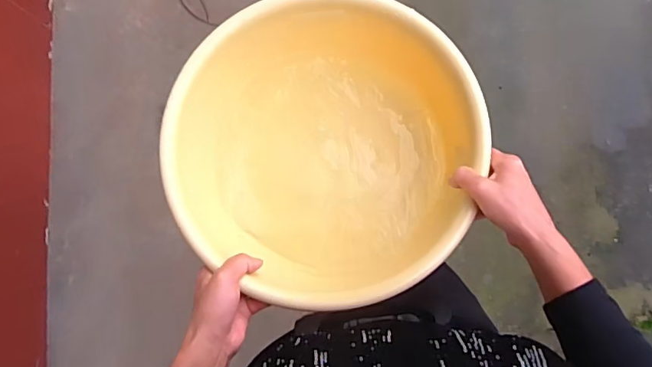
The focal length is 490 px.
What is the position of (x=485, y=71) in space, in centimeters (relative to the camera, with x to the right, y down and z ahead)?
(49.2, -34.8, 149.2)

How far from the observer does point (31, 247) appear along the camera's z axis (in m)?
1.320

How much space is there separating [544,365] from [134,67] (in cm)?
135.2

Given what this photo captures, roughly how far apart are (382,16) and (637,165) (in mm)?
1251

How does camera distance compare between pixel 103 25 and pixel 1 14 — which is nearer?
pixel 1 14

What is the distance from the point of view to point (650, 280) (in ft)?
4.751

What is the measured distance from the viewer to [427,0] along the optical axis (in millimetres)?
1494

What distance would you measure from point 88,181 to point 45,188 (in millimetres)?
117

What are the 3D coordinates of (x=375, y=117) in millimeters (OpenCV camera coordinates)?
(66, -88, 644)

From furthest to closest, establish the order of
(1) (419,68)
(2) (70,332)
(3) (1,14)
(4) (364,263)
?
(2) (70,332), (3) (1,14), (4) (364,263), (1) (419,68)

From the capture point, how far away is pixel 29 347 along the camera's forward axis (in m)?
1.284

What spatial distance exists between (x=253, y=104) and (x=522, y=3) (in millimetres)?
1151

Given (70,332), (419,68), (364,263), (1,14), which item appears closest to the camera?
(419,68)

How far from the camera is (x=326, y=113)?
0.652m

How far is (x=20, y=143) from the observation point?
1299 mm

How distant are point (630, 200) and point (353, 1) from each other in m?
1.285

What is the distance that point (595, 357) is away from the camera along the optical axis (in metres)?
0.471

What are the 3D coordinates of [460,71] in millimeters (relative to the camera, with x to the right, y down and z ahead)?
(155, -130, 558)

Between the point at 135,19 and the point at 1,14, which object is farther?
the point at 135,19

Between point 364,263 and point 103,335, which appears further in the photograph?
point 103,335

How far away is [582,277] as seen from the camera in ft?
1.533

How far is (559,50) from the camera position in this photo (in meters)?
1.448
